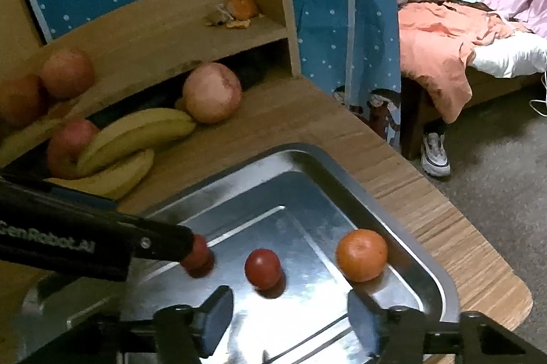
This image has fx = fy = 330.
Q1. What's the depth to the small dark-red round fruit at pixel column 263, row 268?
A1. 203 mm

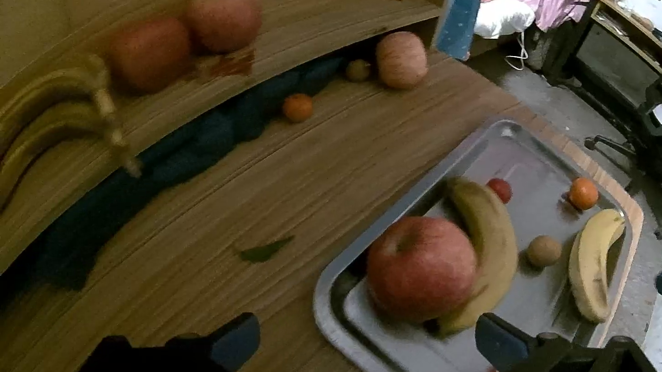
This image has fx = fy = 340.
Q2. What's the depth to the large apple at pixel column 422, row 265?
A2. 189 mm

